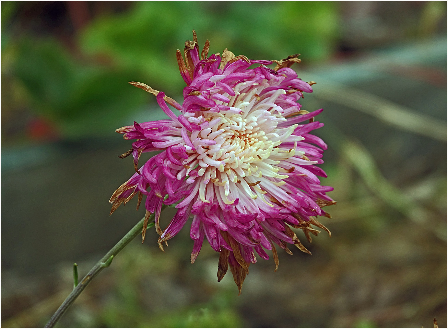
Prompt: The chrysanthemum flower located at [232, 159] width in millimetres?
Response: 75 millimetres

